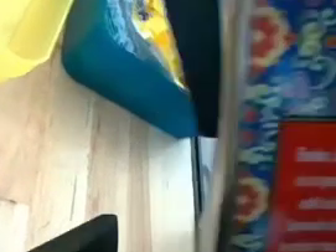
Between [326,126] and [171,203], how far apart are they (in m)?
0.362

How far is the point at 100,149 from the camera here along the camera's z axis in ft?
1.200

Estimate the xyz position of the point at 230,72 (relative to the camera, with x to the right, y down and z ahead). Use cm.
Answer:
(0.9, -0.7, 5.7)

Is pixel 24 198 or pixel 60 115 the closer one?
pixel 24 198

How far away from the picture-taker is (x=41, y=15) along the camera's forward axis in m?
0.349

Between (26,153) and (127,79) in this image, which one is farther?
(127,79)

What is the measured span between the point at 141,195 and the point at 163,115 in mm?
86

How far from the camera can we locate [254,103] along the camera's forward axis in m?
0.056

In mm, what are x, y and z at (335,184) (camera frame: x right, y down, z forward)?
(25, 9, 58)

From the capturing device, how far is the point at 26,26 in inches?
13.89

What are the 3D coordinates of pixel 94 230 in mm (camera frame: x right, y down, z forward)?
(-17, 24, 95)

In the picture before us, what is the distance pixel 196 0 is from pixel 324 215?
41 mm

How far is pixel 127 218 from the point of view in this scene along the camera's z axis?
356 mm

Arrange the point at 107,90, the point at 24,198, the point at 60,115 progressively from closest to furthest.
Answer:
the point at 24,198 < the point at 60,115 < the point at 107,90

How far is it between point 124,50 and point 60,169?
0.352 feet

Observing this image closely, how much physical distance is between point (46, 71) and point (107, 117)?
6.7 cm

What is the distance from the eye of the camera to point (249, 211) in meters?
0.060

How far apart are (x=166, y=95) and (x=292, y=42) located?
33.2 cm

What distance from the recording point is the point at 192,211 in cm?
42.8

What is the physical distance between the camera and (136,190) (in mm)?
379

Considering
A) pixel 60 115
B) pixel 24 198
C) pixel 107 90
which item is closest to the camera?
pixel 24 198

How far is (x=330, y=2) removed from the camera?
50mm
